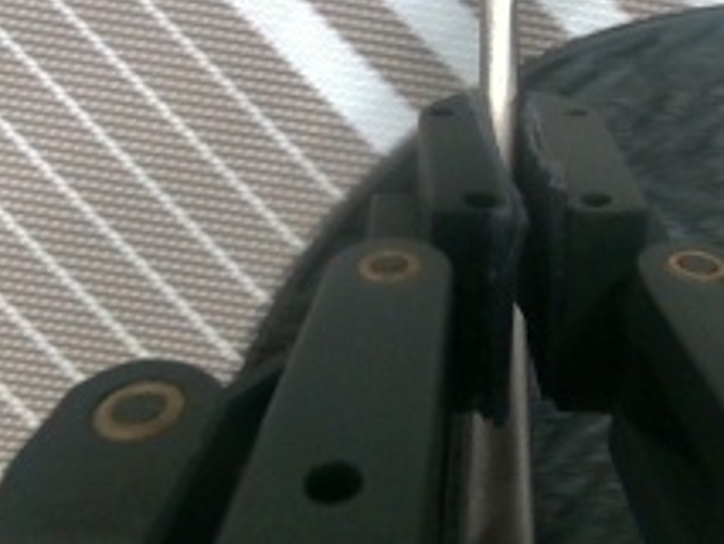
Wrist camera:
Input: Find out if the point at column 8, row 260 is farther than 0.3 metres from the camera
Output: no
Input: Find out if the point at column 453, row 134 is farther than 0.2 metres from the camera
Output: no
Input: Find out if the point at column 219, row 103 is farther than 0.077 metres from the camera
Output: yes
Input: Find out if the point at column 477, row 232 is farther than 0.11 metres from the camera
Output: no
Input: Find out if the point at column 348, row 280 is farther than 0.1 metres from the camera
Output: no
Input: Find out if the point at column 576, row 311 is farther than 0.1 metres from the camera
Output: no
